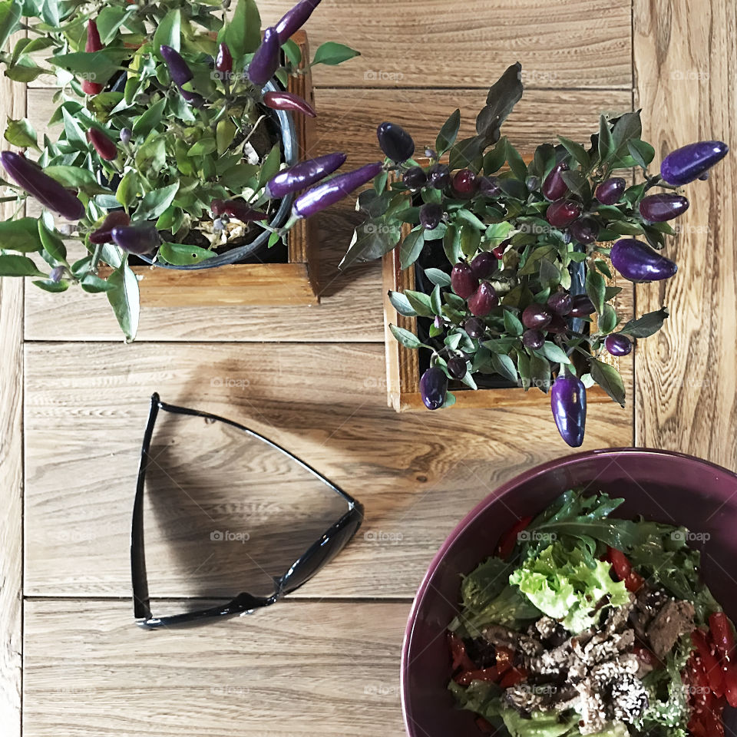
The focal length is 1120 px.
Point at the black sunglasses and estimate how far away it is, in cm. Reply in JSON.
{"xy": [243, 599], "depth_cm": 65.6}
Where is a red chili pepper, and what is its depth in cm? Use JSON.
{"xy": [90, 49], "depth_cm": 50.0}
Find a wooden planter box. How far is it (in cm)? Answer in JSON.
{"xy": [249, 275], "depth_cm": 57.5}
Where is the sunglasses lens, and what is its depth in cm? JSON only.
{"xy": [321, 553], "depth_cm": 64.8}
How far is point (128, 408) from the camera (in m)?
0.671
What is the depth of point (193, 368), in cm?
67.0
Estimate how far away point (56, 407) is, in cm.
67.0
